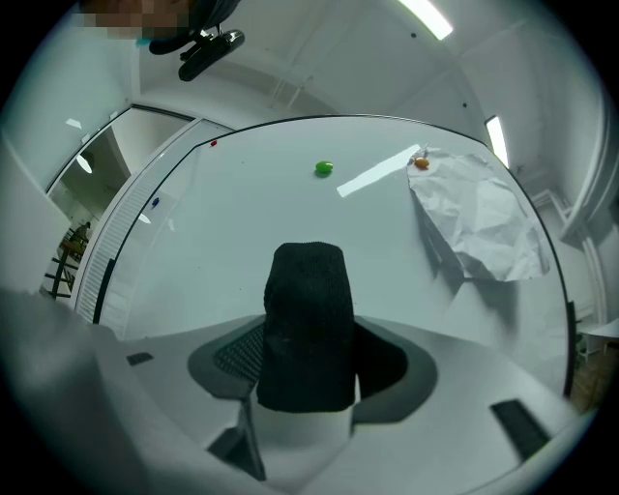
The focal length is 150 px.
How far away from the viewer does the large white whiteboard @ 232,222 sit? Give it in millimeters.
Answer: About 211 millimeters from the camera.
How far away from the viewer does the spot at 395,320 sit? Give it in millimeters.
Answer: About 119 millimeters from the camera.
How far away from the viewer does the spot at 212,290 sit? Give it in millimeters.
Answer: About 162 millimeters from the camera.
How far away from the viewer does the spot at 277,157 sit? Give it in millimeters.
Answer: About 289 millimeters from the camera.
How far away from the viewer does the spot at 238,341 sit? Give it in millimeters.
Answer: About 67 millimeters from the camera.
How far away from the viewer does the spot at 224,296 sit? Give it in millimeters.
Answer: About 156 millimeters from the camera.
